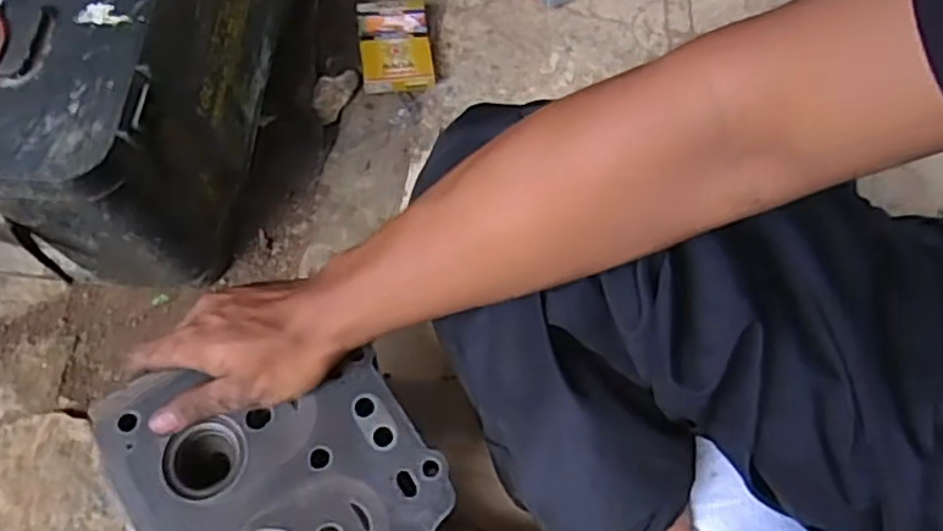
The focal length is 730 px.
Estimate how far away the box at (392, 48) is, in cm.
72.6
